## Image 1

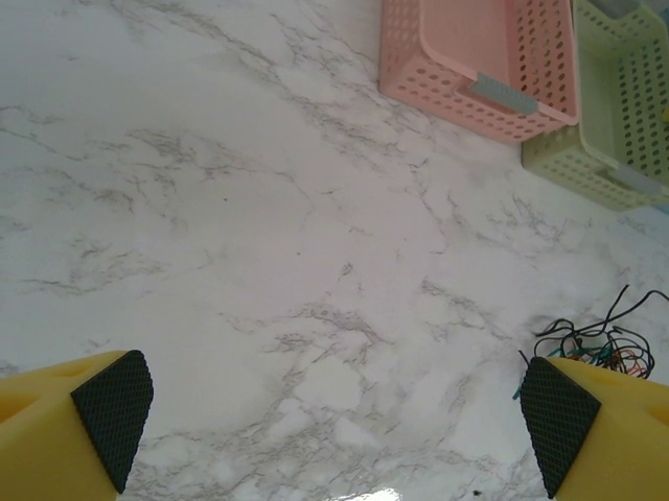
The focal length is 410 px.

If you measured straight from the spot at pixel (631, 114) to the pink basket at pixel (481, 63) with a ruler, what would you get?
26.5 centimetres
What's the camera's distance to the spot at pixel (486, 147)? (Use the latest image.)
47.6 centimetres
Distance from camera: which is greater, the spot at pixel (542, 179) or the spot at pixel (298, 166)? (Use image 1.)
The spot at pixel (542, 179)
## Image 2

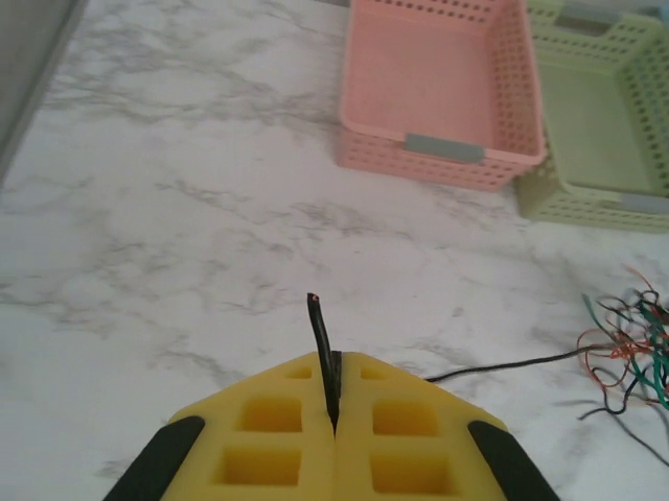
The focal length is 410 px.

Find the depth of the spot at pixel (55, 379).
33.6 centimetres
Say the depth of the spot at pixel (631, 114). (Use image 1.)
58.5 centimetres
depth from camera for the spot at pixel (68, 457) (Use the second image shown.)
31.6 centimetres
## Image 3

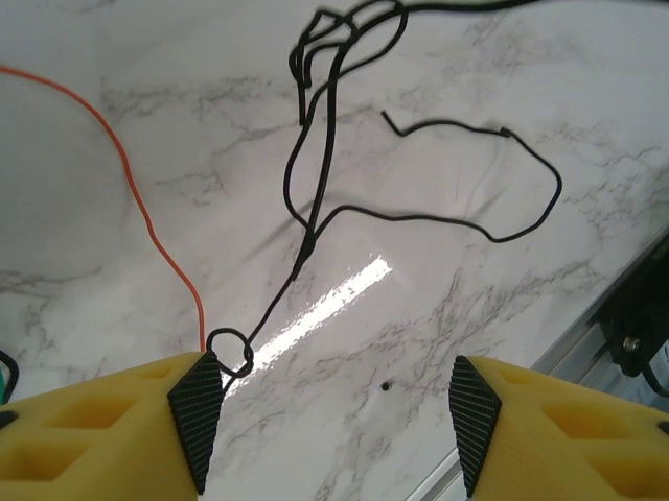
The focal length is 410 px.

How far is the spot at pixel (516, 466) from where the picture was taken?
6.3 centimetres
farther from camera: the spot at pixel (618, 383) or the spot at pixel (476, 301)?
The spot at pixel (618, 383)
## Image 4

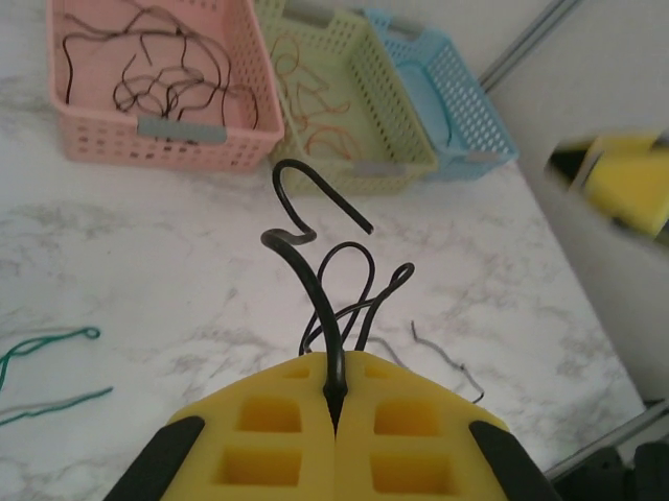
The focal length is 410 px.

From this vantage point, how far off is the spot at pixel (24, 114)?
39.4 centimetres
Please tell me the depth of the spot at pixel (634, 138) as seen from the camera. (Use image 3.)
31.3 centimetres
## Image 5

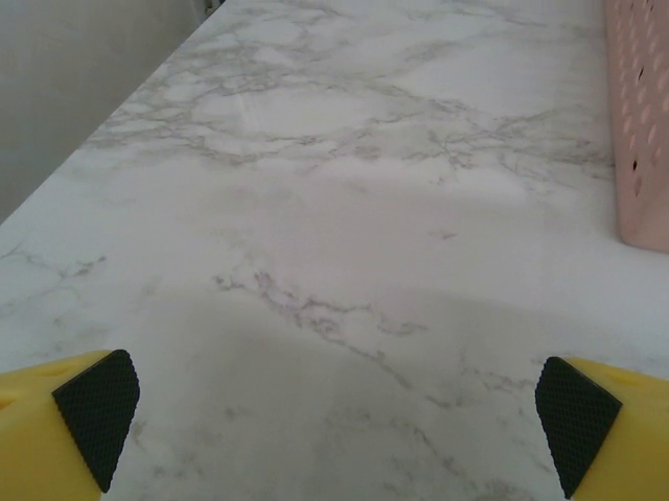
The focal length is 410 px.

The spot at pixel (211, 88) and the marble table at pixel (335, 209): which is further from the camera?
The spot at pixel (211, 88)
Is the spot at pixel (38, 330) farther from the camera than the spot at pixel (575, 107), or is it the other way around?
The spot at pixel (575, 107)
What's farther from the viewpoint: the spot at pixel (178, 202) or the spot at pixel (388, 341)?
The spot at pixel (178, 202)
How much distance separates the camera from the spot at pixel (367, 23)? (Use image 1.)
43.2 centimetres
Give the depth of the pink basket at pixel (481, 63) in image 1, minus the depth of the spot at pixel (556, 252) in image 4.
-25.0 centimetres
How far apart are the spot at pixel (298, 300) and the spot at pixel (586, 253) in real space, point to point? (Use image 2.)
33.8 centimetres
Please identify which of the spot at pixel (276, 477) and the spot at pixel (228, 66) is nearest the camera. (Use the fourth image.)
The spot at pixel (276, 477)
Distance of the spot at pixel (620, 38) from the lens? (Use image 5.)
24.3 centimetres
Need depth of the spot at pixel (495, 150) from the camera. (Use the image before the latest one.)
70.2 centimetres
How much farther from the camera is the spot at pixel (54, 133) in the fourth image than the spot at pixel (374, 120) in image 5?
14.7 centimetres
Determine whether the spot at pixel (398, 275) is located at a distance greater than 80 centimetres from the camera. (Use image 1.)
No
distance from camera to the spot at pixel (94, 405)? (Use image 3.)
7.1 centimetres
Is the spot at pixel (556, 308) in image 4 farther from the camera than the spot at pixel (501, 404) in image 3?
Yes
